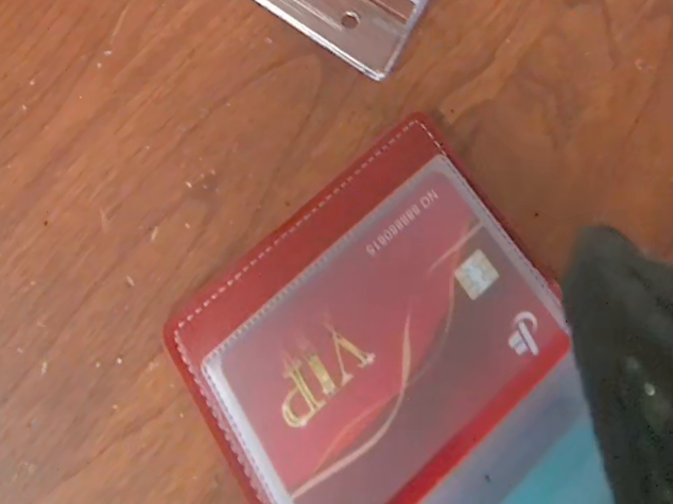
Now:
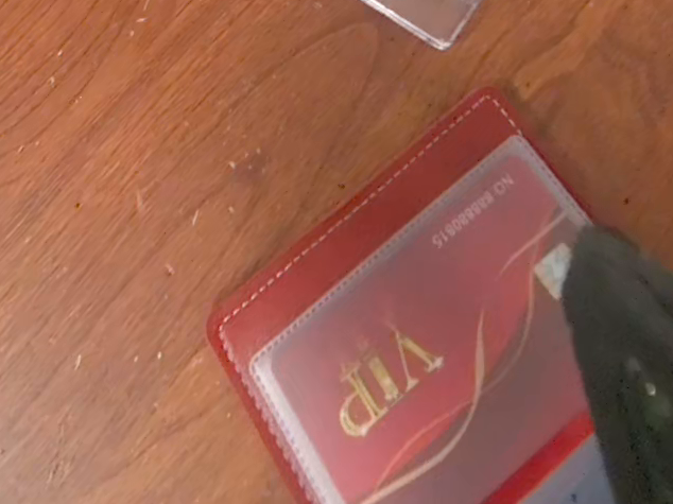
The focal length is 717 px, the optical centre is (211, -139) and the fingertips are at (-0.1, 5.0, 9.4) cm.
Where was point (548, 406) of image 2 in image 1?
[465, 396]
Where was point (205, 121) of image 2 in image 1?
[165, 145]
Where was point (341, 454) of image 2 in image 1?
[283, 445]
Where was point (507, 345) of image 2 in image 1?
[431, 342]
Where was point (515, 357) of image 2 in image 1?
[437, 352]
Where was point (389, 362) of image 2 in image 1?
[326, 359]
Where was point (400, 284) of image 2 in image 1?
[338, 289]
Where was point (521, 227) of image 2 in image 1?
[444, 236]
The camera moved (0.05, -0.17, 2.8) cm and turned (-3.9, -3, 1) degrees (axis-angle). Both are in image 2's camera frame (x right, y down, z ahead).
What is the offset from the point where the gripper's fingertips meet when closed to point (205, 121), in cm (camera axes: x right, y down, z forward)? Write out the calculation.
In image 1: (165, 145)
Lens distortion: small, but non-square pixels can throw off triangulation
Estimated depth ≈ 22.4 cm
Right of the camera ≈ -0.2 cm
Down from the camera ≈ 7.6 cm
From the fingertips = (right, down, depth) - fingertips = (-0.2, 7.6, 22.4) - (-0.1, 5.0, 9.4) = (-0.1, 2.6, 13.0) cm
Between the fingers? no
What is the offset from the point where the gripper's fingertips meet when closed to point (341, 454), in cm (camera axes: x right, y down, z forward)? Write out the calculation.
In image 1: (283, 445)
Lens distortion: small
Corrected for the turn = (283, 445) rotated by (3.9, 3, -1) degrees = (326, 370)
Disparity in y = 370 - 454 = -84 px
Pixels from centre = 370 - (-139) = 509 px
Depth = (focal length * move down - pixels from centre * move ahead) / disparity = (717 * (-0.17) - 509 * 2.8) / (-84) = (-121.89 - 1425.2) / (-84) = -1547.09 / (-84) = 18.4 cm
Right of the camera ≈ 3.4 cm
Down from the camera ≈ 14.3 cm
From the fingertips = (right, down, depth) - fingertips = (3.4, 14.3, 18.4) - (-0.1, 5.0, 9.4) = (3.5, 9.3, 9.0) cm
Between the fingers? no
